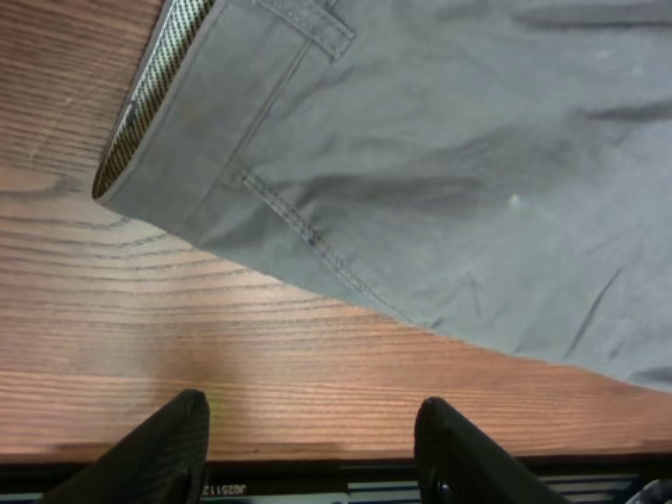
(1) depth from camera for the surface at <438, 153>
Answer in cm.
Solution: 21.7 centimetres
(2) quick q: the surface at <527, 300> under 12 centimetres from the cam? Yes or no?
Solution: No
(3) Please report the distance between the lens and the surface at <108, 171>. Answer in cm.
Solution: 18.6 centimetres
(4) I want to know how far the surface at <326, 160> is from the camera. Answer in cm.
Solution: 20.5 centimetres
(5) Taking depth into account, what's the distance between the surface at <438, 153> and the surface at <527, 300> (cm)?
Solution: 12.9 centimetres
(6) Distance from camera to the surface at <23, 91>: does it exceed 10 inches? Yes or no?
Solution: No
